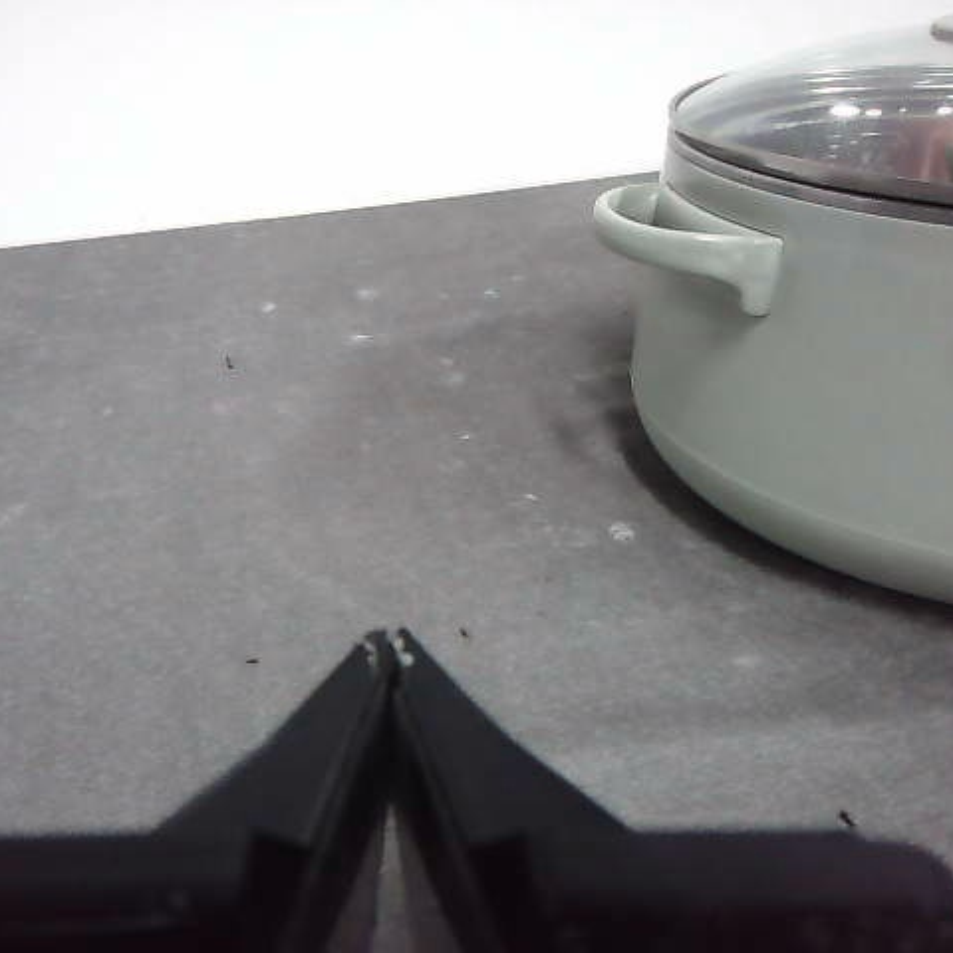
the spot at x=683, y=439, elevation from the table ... 3.6 centimeters.
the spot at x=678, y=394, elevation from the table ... 5.1 centimeters.
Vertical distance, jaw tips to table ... 11.7 centimeters.
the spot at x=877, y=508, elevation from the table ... 4.4 centimeters.
